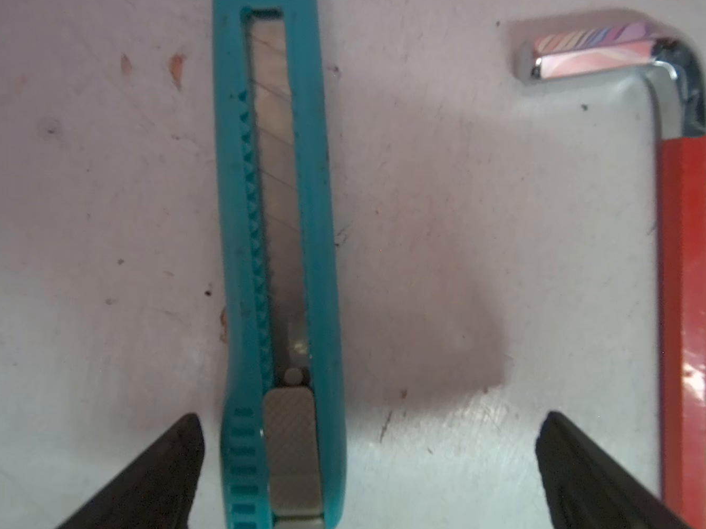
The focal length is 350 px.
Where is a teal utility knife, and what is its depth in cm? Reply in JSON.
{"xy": [282, 424], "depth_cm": 9.2}
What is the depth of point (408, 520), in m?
0.12
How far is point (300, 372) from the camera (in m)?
0.10
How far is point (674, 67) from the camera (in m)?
0.09
